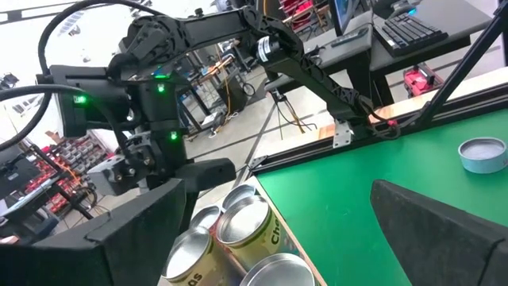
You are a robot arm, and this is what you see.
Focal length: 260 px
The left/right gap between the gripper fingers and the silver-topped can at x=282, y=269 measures 0.4 inches right.
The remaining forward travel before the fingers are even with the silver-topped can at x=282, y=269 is 2.5 inches.
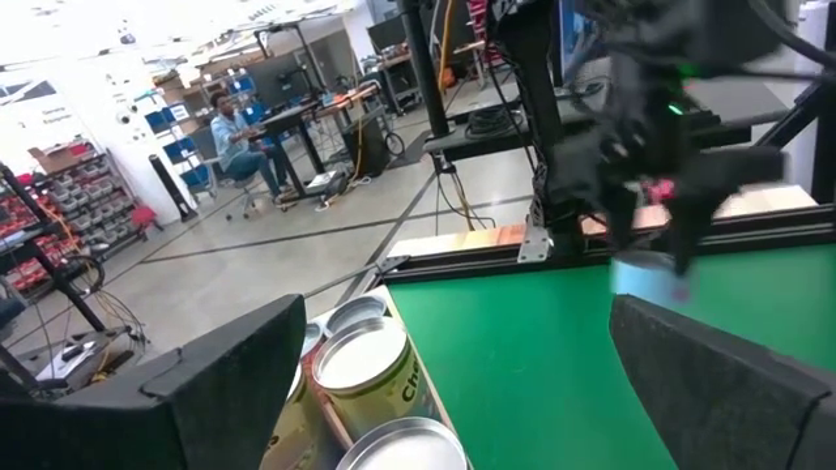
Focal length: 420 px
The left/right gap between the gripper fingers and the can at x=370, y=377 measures 1.6 inches left.
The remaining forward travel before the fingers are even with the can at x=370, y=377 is 4.5 inches.
